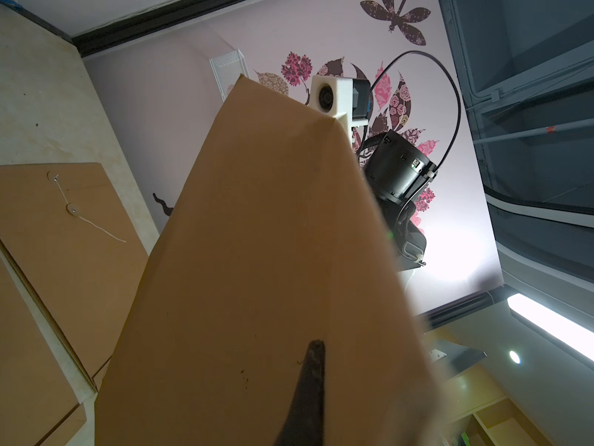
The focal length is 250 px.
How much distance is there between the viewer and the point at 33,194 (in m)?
0.425

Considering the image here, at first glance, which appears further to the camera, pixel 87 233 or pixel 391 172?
pixel 87 233

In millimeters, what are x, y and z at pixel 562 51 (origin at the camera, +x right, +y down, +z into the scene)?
(2247, -1355, 1825)

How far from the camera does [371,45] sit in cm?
67.0

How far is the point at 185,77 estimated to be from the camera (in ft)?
2.269

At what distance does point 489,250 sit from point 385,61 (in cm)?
64.0

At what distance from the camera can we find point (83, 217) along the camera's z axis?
493 mm

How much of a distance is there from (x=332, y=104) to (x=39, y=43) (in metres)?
0.667

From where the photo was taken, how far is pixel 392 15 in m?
0.656

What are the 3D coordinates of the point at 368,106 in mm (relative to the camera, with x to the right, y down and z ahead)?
(65, -99, 217)

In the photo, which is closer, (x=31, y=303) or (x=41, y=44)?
(x=31, y=303)

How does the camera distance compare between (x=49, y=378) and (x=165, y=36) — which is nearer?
(x=49, y=378)

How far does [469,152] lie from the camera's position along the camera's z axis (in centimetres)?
70.2

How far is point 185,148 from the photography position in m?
0.724

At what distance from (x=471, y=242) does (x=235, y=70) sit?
33.61 inches

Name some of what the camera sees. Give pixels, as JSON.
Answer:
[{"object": "bag", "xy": [271, 251]}]

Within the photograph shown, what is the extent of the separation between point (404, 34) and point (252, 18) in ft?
1.389

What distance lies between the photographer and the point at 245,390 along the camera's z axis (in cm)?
11.3
